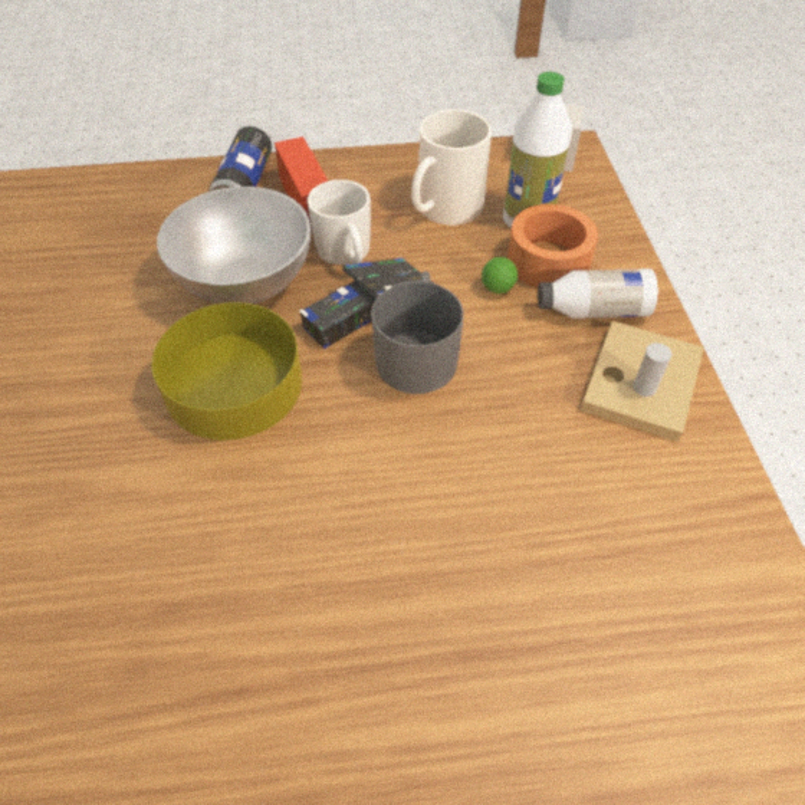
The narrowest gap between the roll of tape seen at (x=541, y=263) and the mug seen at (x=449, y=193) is 7.0 cm.
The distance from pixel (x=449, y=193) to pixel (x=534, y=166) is 11.1 cm.
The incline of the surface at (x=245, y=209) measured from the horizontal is 69 degrees.
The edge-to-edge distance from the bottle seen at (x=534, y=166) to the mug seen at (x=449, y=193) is 2.8 cm.
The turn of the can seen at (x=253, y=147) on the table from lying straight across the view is 82 degrees.
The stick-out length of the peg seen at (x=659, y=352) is 5.5 cm.
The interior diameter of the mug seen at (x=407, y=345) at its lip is 9.1 cm.
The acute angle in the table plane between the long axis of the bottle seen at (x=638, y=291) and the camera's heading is 88 degrees.
